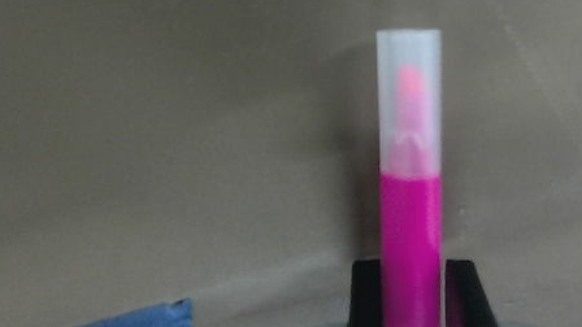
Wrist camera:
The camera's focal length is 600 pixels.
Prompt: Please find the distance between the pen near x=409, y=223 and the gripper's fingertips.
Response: approximately 0.025 m

